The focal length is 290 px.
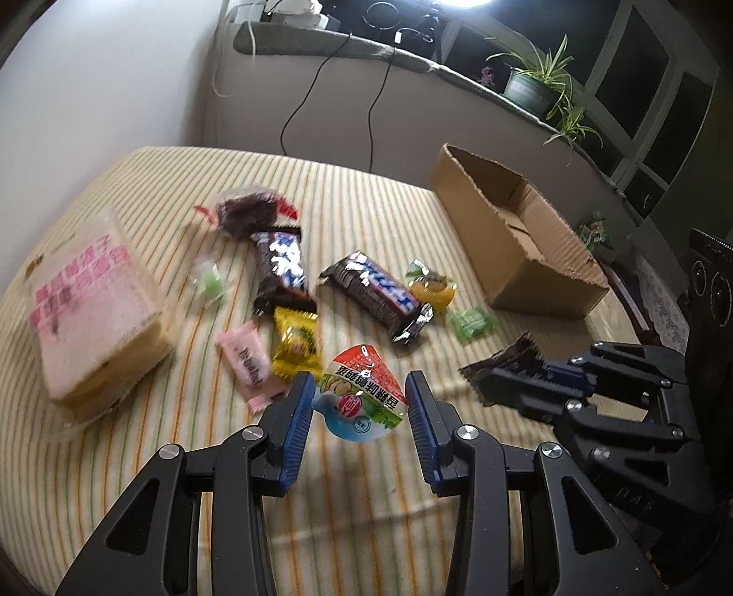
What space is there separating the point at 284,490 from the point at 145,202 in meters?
0.264

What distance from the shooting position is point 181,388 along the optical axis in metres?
0.120

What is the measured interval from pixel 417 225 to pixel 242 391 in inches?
9.43

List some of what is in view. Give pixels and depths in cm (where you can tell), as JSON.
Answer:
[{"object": "orange jelly", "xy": [431, 291], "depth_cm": 21.0}, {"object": "dark wrapper", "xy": [511, 359], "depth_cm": 12.2}, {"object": "yellow candy", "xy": [296, 342], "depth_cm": 14.6}, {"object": "pink candy", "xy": [249, 363], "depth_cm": 13.9}, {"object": "green candy", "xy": [471, 324], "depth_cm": 21.7}, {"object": "wrapped sandwich", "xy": [95, 312]}]

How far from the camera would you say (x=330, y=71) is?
45.4cm

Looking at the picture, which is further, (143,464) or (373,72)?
(373,72)

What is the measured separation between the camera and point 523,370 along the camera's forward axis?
12.0 cm

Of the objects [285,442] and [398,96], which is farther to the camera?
[398,96]

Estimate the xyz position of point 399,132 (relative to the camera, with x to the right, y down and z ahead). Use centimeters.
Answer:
(7.7, -37.9, 57.8)

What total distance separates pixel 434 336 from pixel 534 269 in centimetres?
10.4

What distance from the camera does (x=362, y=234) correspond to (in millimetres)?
253

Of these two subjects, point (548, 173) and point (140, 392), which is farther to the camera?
point (548, 173)

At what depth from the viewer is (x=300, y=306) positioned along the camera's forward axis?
173 millimetres

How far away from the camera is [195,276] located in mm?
157

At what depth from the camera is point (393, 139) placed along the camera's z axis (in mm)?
591

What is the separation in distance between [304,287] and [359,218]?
12.2 cm

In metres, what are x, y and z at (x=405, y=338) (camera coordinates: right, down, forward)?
(0.025, 0.026, 0.182)

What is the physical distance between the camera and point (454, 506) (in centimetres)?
12.0
